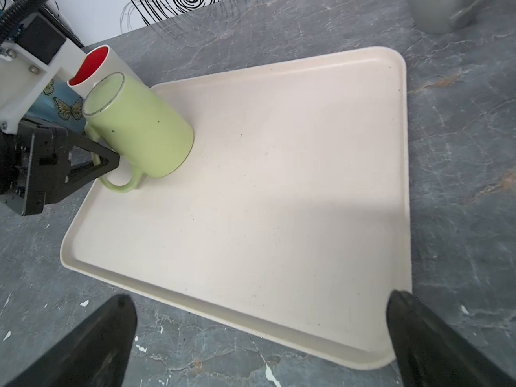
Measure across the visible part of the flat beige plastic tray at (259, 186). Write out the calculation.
Physical size ~ 27.5 cm
Edges: (220, 322), (312, 57)
Size in pixels = sqrt((312 - 220)**2 + (322 - 57)**2) = 281 px
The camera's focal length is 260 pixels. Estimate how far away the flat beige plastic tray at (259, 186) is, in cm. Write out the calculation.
Distance = focal length * physical size / size in pixels = 260 * 27.5 / 281 = 25.4 cm
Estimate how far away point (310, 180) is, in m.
0.25
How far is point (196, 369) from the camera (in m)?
0.21
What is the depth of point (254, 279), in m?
0.22
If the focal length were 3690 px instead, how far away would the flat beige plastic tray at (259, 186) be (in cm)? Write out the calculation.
Distance = focal length * physical size / size in pixels = 3690 * 27.5 / 281 = 361.1 cm
